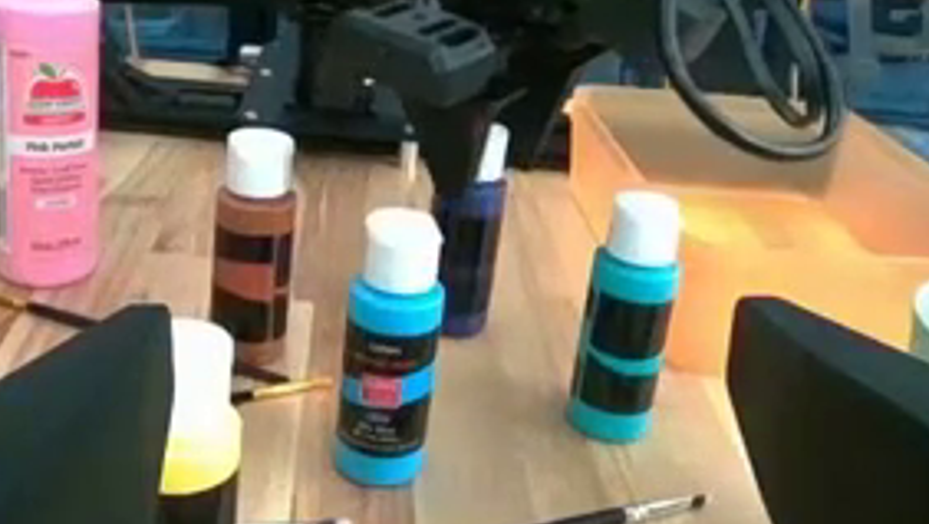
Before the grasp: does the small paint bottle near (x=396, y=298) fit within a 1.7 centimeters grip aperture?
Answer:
No.
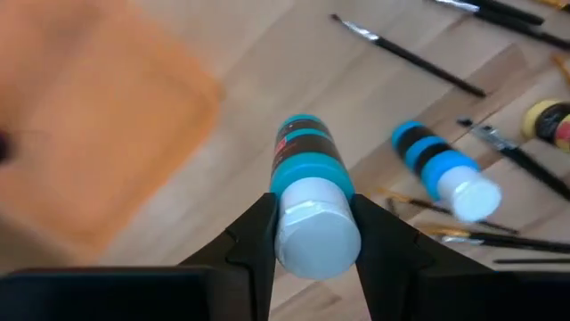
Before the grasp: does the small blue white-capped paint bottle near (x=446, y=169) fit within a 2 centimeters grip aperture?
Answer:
No.
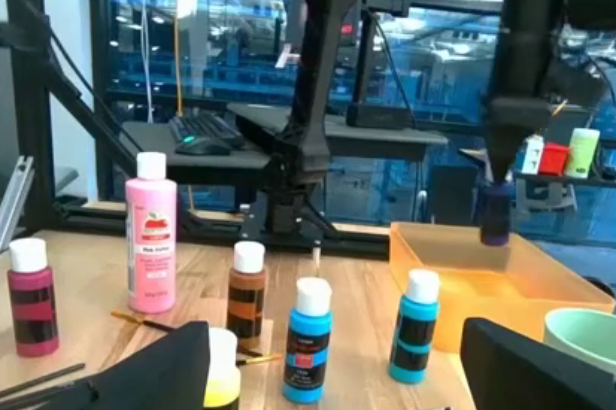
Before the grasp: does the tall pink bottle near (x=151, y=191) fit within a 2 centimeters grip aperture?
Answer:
No.
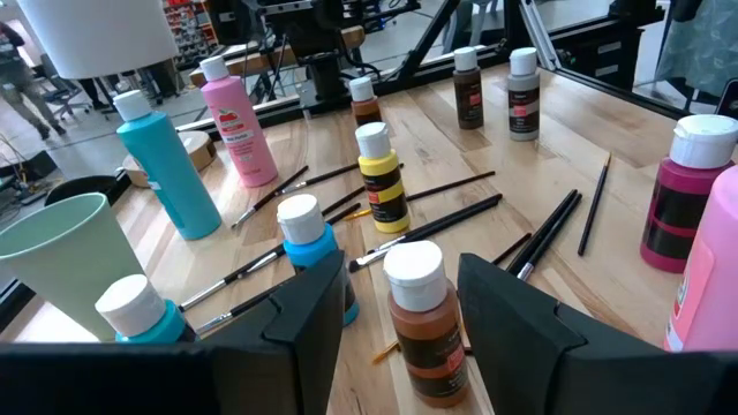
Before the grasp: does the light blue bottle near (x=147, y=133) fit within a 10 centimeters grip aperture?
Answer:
Yes.
